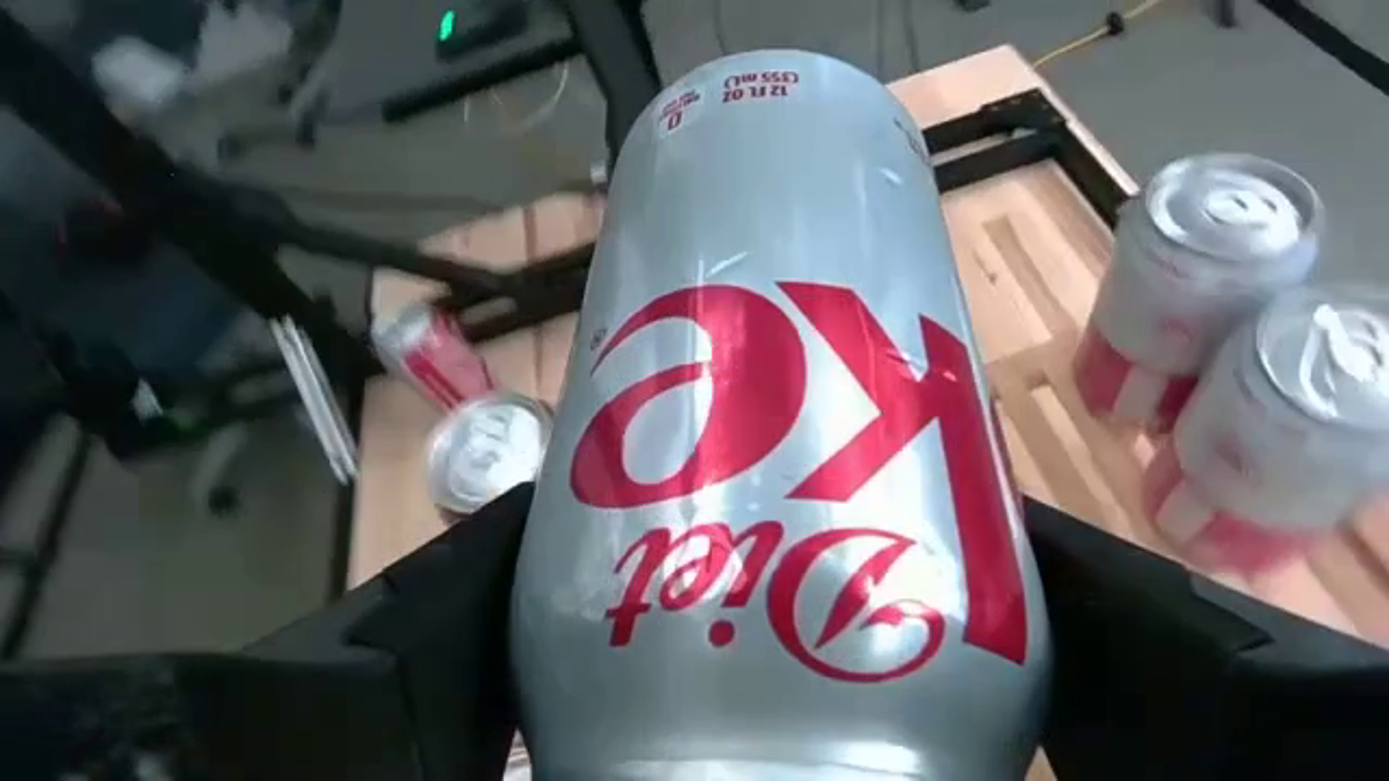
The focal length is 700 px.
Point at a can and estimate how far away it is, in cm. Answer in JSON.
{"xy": [782, 413], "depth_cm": 7.4}
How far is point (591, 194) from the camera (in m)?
0.796
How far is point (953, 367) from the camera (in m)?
0.082
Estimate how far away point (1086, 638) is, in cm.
7.7
